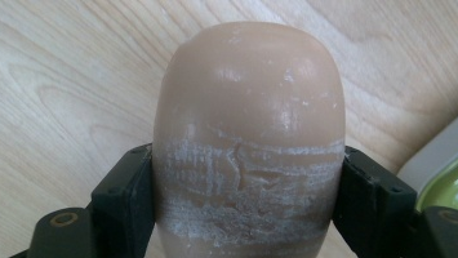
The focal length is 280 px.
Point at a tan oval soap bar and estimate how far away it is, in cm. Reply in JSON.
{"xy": [249, 129], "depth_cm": 6.9}
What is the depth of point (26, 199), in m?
0.157
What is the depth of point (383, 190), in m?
0.070
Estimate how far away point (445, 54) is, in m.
0.134
